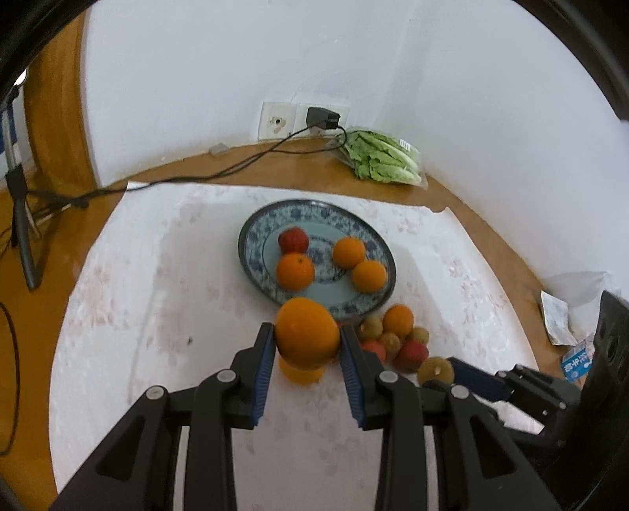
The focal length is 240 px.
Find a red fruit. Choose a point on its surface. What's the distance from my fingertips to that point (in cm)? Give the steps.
Where the fingertips would meet: pixel (304, 332), depth ≈ 13.1 cm
Red fruit: pixel (293, 240), depth ≈ 24.1 cm
Forward = object depth - fingertip depth = 24.1 - 13.1 = 11.0 cm
Right of the fingertips ≈ -1.1 cm
Down from the fingertips ≈ -6.3 cm
Straight-line distance = sqrt(forward^2 + right^2 + down^2) = sqrt(11.0^2 + (-1.1)^2 + (-6.3)^2) = 12.7 cm
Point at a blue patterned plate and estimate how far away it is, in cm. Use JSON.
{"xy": [326, 224], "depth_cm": 30.7}
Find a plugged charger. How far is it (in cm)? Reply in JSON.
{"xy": [319, 118], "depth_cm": 45.1}
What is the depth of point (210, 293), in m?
0.213
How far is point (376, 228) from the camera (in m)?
0.338
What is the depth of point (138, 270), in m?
0.206
